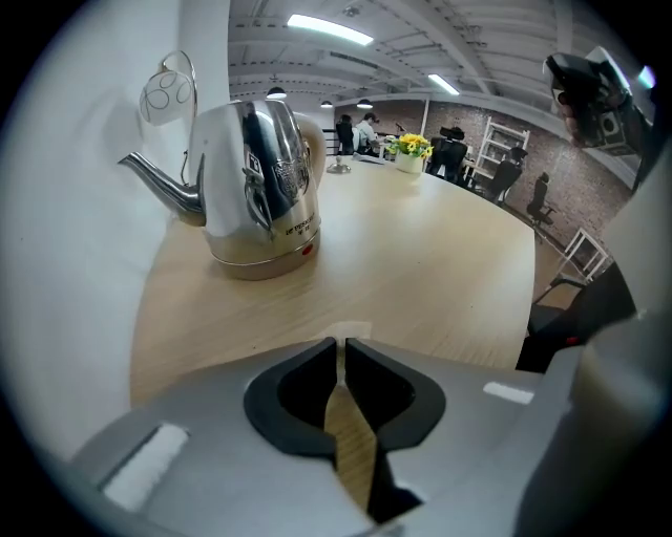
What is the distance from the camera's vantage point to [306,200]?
0.524 ft

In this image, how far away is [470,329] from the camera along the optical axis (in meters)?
0.133

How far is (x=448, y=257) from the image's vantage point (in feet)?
0.702

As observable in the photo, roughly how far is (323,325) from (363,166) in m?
0.723

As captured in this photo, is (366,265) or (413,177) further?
(413,177)

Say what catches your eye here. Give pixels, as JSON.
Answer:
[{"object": "small pale flat tea bag", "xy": [343, 335]}]

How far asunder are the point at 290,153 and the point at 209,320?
18.6cm

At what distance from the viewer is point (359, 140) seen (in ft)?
7.609

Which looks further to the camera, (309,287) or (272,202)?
(309,287)

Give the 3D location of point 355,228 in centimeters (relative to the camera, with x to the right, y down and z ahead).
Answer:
(2.8, -6.3, 25.7)

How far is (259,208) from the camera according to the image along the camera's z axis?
0.132 meters

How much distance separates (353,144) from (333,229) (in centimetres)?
292.6

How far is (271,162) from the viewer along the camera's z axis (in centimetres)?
12.2

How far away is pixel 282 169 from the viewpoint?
13.1 cm

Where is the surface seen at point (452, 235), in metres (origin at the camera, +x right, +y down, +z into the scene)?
(0.215, -0.058, 0.260)

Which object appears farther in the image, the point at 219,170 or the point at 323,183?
the point at 323,183

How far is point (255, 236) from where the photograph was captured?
14.2 cm
